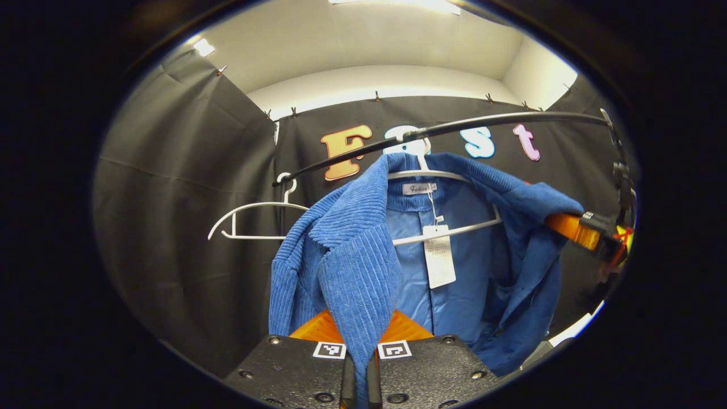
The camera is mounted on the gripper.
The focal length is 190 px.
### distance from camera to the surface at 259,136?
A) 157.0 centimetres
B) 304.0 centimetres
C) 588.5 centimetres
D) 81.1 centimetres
D

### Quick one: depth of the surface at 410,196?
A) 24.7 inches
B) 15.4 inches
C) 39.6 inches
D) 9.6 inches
D

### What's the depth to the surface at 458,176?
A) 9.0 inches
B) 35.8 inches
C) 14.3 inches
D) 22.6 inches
A

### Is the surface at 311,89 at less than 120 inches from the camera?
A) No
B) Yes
B

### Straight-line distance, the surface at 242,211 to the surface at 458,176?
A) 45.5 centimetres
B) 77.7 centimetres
B

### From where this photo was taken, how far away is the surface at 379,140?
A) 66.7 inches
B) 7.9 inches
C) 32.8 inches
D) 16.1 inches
C

